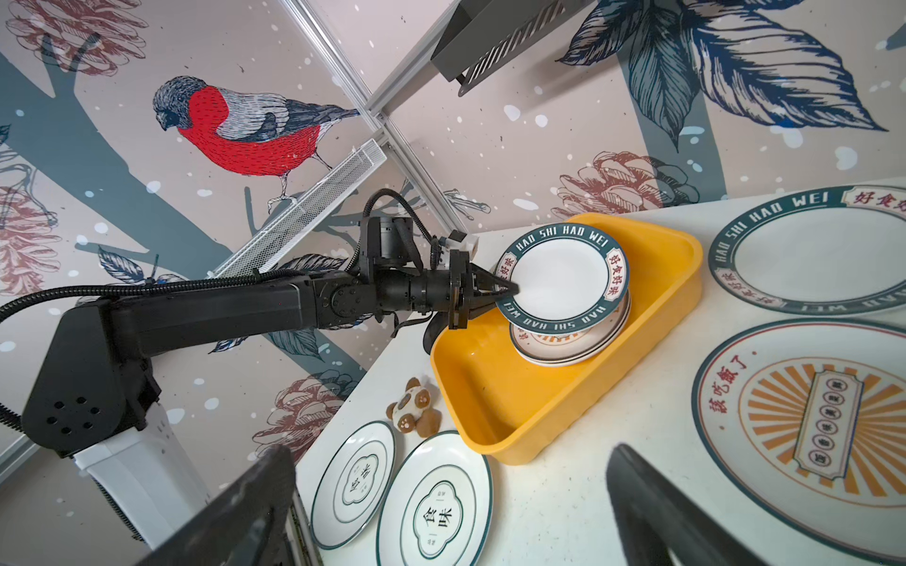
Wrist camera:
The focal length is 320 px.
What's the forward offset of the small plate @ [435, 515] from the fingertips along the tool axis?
17.2 cm.
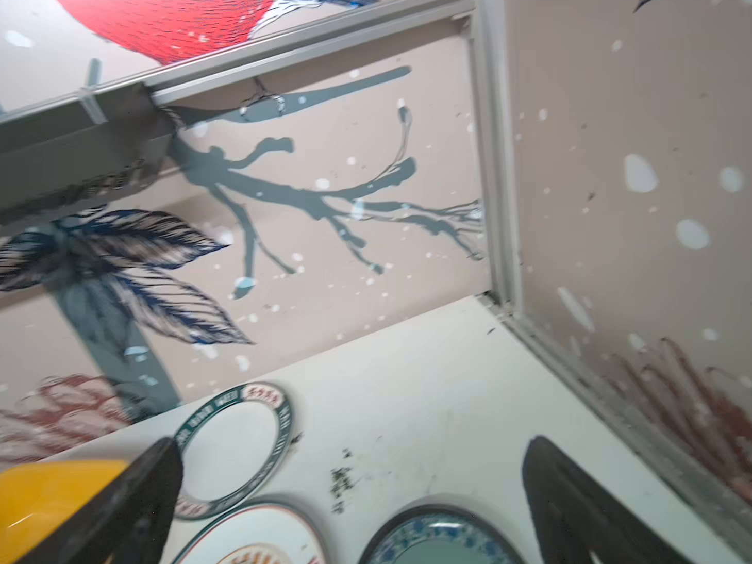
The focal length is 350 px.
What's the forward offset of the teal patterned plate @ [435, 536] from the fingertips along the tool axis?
11.0 cm.
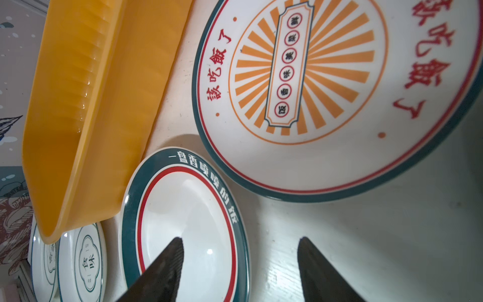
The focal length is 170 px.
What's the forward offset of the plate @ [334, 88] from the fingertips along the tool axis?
5.5 cm.
